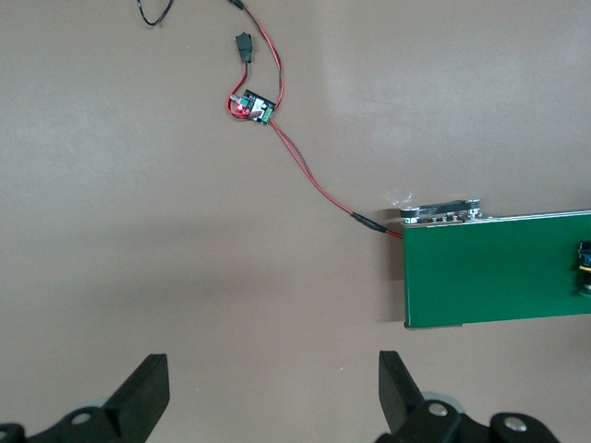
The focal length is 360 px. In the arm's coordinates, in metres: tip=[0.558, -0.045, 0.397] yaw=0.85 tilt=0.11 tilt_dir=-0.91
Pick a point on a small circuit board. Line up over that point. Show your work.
Small circuit board: at (254, 105)
Going straight down, the gripper lands at: (297, 215)
Offset right in the picture ≈ -0.059 m
Offset up in the picture ≈ 0.165 m
Picture right, in the arm's axes = (cos(yaw), sin(yaw)) = (cos(0.85), sin(0.85)) = (0.660, 0.751)
Picture up, in the arm's axes = (-sin(yaw), cos(yaw)) = (-0.751, 0.660)
Move = offset right × picture right + offset up × picture up = -0.059 × (0.660, 0.751) + 0.165 × (-0.751, 0.660) = (-0.163, 0.065) m
Goal = tip + move = (0.558, -0.045) + (-0.163, 0.065) = (0.395, 0.020) m
Length of the move = √((-0.163)² + 0.065²) = 0.175 m
Lined up before moving (within 0.02 m)? 0.175 ≥ 0.02, so no
